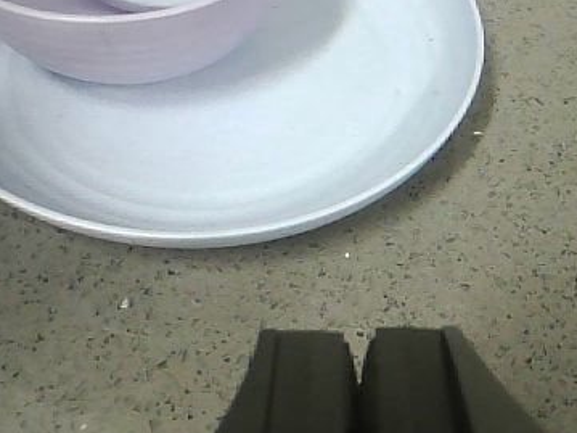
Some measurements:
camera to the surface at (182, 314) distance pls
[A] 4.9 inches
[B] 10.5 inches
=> [B] 10.5 inches
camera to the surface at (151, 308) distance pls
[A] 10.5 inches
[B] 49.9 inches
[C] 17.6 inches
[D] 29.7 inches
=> [A] 10.5 inches
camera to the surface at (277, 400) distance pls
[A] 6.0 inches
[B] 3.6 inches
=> [B] 3.6 inches
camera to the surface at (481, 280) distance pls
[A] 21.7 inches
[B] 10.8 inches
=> [B] 10.8 inches
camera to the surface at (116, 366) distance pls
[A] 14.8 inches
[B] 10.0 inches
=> [B] 10.0 inches
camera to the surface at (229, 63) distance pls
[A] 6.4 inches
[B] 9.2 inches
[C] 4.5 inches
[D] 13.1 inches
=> [D] 13.1 inches
